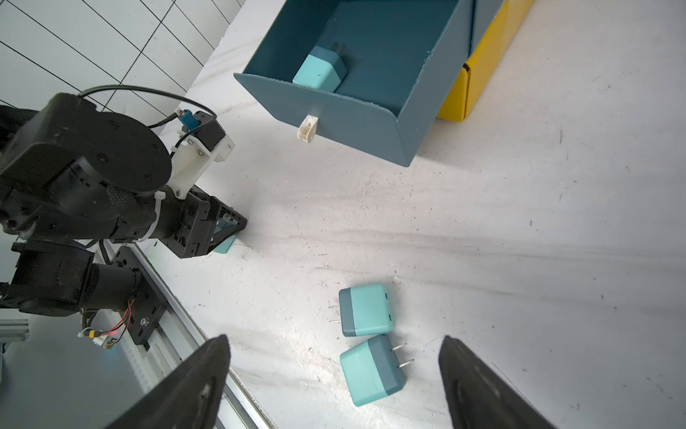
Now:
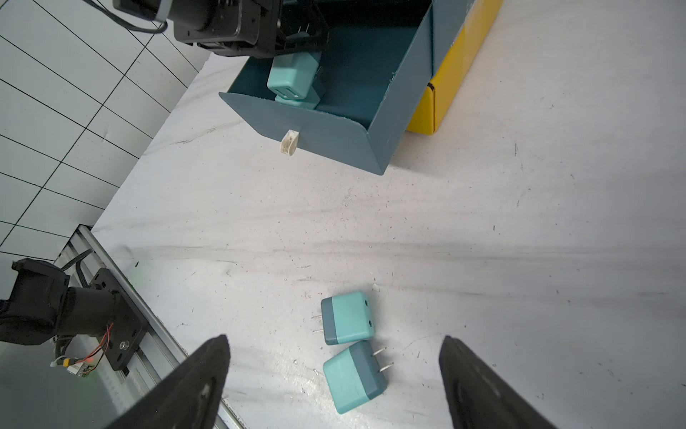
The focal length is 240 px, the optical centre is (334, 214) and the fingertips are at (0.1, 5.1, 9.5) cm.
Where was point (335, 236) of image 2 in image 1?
[354, 224]
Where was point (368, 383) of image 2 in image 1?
[386, 378]
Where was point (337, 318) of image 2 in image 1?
[355, 310]
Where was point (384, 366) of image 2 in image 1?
[404, 363]
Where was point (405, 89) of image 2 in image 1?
[439, 71]
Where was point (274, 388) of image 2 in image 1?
[290, 374]
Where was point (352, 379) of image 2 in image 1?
[370, 373]
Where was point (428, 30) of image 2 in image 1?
[470, 6]
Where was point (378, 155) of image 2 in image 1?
[406, 145]
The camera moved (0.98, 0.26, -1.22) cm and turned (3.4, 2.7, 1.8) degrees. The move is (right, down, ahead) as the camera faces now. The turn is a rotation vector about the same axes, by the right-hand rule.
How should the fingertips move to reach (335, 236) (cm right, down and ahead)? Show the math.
In image 1: (354, 224)
Lens distortion: small
Without the rotation = (354, 224) rotated by (-3.4, -2.7, -1.8) degrees = (343, 238)
Disparity in x = 343 - 335 = 8 px, too small to triangulate
Estimated depth: about 29.9 cm
Right of the camera: about 0.1 cm
Down from the camera: about 2.5 cm
Offset = (right, down, depth) - fingertips = (0.1, 2.5, 29.9) - (0.1, 5.1, 9.5) = (0.0, -2.6, 20.4) cm
Is that point where the fingertips would close? no
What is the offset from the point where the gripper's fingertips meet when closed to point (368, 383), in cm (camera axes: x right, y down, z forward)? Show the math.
In image 1: (386, 378)
Lens distortion: small
Without the rotation = (386, 378) rotated by (-3.4, -2.7, -1.8) degrees = (382, 396)
Disparity in x = 382 - 368 = 14 px
Pixels from centre = 382 - 334 = 48 px
Depth = (focal length * move right - pixels from centre * move ahead) / disparity = (240 * 0.98 - 48 * (-1.22)) / 14 = (235.2 - (-58.56)) / 14 = 293.76 / 14 = 21.0 cm
Right of the camera: about 3.0 cm
Down from the camera: about 13.8 cm
Offset = (right, down, depth) - fingertips = (3.0, 13.8, 21.0) - (0.1, 5.1, 9.5) = (2.9, 8.7, 11.5) cm
Is that point where the fingertips would close? no
